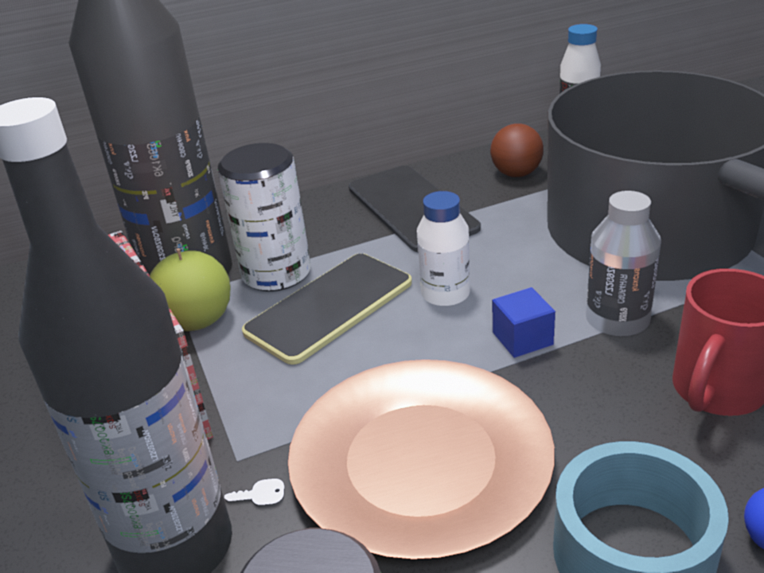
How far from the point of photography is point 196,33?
1047mm

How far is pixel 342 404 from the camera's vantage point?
2.019 feet

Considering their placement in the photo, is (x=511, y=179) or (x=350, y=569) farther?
(x=511, y=179)

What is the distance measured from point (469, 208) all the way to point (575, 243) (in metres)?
0.140

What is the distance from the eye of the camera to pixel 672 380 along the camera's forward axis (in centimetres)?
62.4

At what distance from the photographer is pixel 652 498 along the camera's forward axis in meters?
0.525

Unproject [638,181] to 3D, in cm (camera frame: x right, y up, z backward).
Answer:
(20.9, 8.6, -67.6)

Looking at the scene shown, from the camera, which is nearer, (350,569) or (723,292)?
(350,569)

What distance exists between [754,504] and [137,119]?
0.523 m

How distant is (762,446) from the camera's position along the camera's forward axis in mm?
566

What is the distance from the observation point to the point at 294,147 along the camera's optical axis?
1178 millimetres

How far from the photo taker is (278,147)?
728 mm

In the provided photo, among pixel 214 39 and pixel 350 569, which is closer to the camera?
pixel 350 569

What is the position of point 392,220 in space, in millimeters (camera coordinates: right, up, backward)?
(11, 66, -831)

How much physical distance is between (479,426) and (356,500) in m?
0.108

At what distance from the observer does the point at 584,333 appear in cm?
67.7

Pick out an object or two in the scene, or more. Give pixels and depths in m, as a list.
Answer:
- pot (660, 133): 0.847 m

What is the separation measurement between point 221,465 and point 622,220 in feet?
1.136
